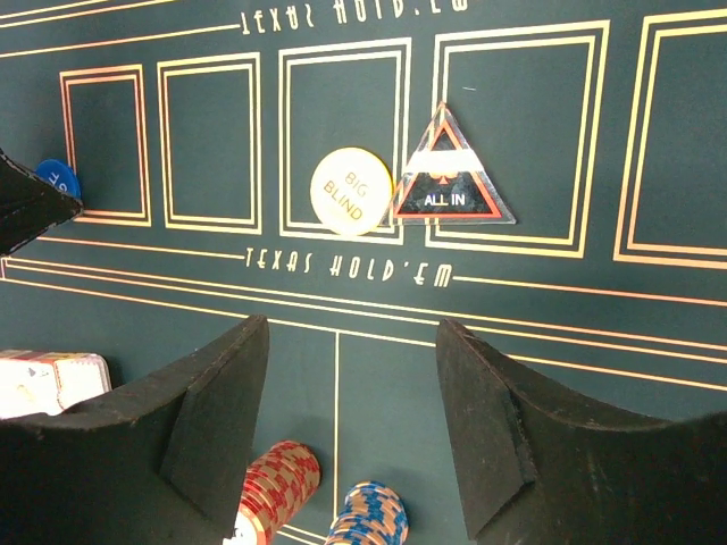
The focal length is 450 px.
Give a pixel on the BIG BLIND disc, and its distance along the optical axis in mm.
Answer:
(352, 191), 252 mm

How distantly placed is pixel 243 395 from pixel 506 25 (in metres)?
0.204

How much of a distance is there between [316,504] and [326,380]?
9.2cm

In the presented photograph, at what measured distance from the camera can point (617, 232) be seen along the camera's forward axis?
20.9 centimetres

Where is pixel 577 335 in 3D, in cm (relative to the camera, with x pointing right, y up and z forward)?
(10.9, -3.2, 22.3)

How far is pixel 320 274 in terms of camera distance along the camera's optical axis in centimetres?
27.1

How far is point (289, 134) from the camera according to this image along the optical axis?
0.862ft

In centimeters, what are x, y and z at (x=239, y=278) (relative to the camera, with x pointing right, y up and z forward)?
(-8.0, -0.5, 29.3)

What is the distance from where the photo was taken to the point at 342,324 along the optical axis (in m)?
0.271

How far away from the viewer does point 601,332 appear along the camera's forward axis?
219mm

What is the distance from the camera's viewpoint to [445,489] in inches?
10.41

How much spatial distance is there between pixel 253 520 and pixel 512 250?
197mm

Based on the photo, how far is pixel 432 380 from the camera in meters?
0.256

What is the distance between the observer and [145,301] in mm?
327

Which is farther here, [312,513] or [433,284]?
[312,513]

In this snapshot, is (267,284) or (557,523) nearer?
(557,523)

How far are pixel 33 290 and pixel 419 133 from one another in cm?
34.8

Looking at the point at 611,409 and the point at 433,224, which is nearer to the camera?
the point at 611,409
